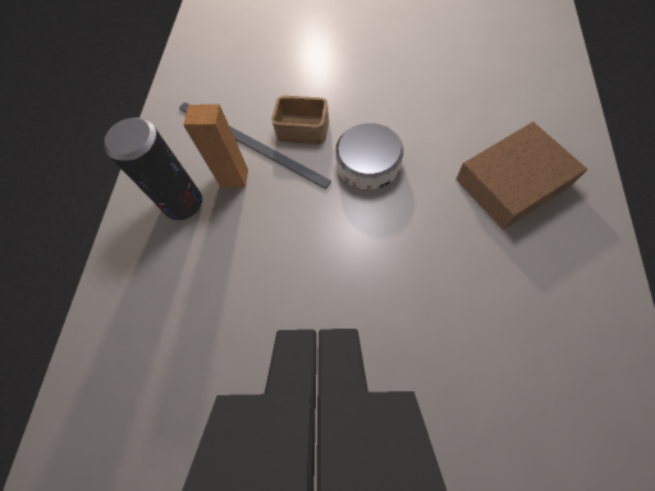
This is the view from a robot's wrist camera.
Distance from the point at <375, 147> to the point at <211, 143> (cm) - 19.4 cm
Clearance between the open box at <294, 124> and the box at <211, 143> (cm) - 6.1 cm
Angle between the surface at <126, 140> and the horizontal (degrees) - 0 deg
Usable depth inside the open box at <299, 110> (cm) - 3.1 cm
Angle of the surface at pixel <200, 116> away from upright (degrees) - 89 deg
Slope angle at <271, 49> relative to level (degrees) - 0 deg
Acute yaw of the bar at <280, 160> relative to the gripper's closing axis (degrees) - 35 deg
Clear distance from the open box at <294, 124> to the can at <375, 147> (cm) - 2.9 cm
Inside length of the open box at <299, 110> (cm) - 6.2 cm
